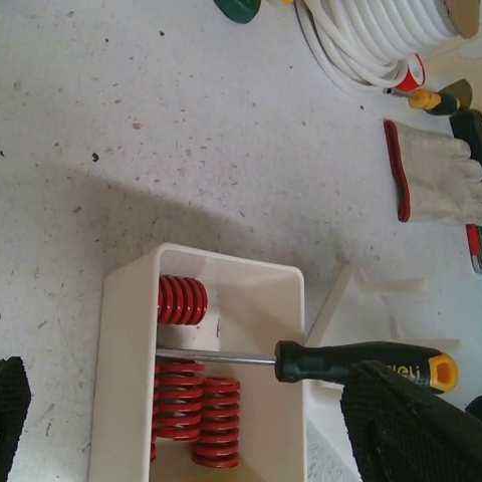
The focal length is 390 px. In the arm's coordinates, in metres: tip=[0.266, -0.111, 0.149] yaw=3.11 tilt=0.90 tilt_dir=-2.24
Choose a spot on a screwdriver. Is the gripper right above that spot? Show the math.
Screwdriver: at (425, 366)
Going straight down, the gripper lands at: (29, 358)
Error right in the image ≈ 0.168 m
Error up in the image ≈ -0.004 m
Image right, in the arm's axes = (cos(yaw), sin(yaw)) = (cos(3.11), sin(3.11)) = (-1.000, 0.032)
Image up, in the arm's axes = (-sin(yaw), cos(yaw)) = (-0.032, -1.000)
Move = error right · image right + error up · image up = 0.168 · (-1.000, 0.032) + (-0.004) · (-0.032, -1.000) = (-0.168, 0.009) m
Goal = tip + move = (0.266, -0.111) + (-0.168, 0.009) = (0.098, -0.102) m
Distance to move = √((-0.168)² + 0.009²) = 0.168 m
Lined up (within 0.02 m)? 0.168 ≥ 0.02, so no
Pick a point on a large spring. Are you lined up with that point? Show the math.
Large spring: at (215, 451)
Going straight down, the gripper lands at: (29, 358)
Error right in the image ≈ 0.102 m
Error up in the image ≈ -0.055 m
Image right, in the arm's axes = (cos(yaw), sin(yaw)) = (cos(3.11), sin(3.11)) = (-1.000, 0.032)
Image up, in the arm's axes = (-sin(yaw), cos(yaw)) = (-0.032, -1.000)
Move = error right · image right + error up · image up = 0.102 · (-1.000, 0.032) + (-0.055) · (-0.032, -1.000) = (-0.100, 0.058) m
Goal = tip + move = (0.266, -0.111) + (-0.100, 0.058) = (0.166, -0.053) m
Distance to move = √((-0.100)² + 0.058²) = 0.116 m
Lined up (within 0.02 m)? 0.116 ≥ 0.02, so no
